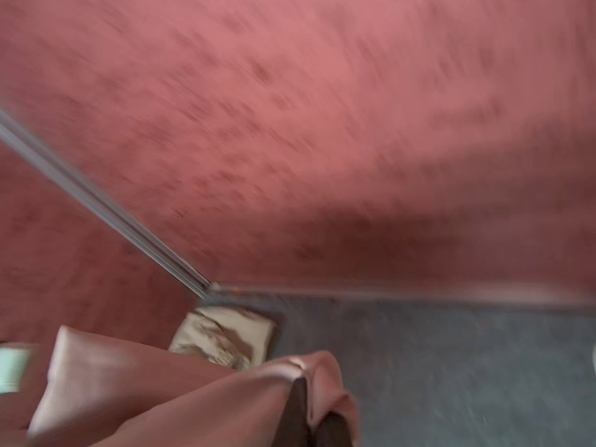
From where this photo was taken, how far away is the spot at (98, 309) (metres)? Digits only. 0.726
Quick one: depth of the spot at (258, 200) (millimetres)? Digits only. 534
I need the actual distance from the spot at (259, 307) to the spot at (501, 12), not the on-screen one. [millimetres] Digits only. 689
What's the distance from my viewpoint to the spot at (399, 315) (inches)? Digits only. 22.9
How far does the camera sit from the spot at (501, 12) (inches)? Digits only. 9.5
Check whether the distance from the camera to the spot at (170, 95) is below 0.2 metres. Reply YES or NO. NO.
